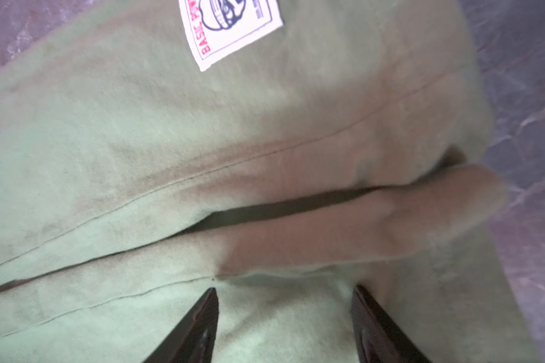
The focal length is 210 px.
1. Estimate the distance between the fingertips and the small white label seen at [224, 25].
roughly 11.5 cm
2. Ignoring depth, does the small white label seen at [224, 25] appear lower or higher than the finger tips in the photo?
higher
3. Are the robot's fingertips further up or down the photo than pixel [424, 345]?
up
